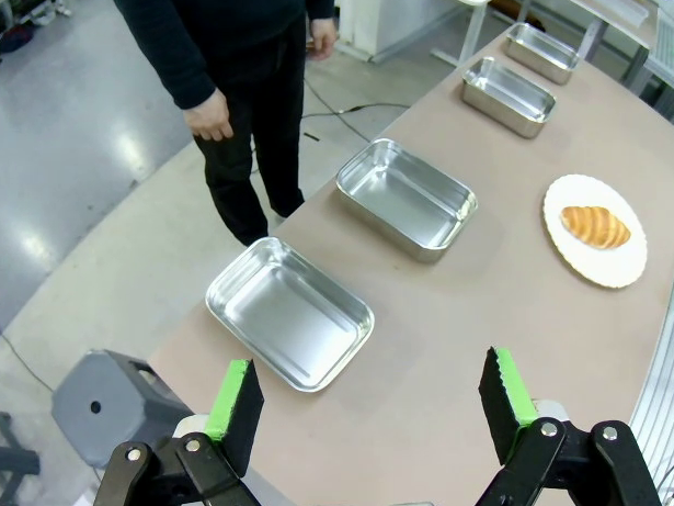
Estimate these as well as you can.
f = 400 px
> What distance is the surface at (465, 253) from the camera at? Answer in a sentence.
The estimated depth of the surface at (465, 253) from the camera is 560 millimetres.
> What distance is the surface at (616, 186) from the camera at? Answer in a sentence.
The estimated depth of the surface at (616, 186) from the camera is 643 millimetres.
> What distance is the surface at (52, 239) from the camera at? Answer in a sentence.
The estimated depth of the surface at (52, 239) from the camera is 1578 millimetres.
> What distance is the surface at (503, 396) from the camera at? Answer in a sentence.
The estimated depth of the surface at (503, 396) from the camera is 108 millimetres.
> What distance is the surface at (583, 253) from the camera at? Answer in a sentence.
The estimated depth of the surface at (583, 253) from the camera is 556 millimetres.
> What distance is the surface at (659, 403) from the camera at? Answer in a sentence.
The estimated depth of the surface at (659, 403) from the camera is 580 millimetres.
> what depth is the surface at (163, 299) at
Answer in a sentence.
The surface at (163, 299) sits 1482 millimetres from the camera.
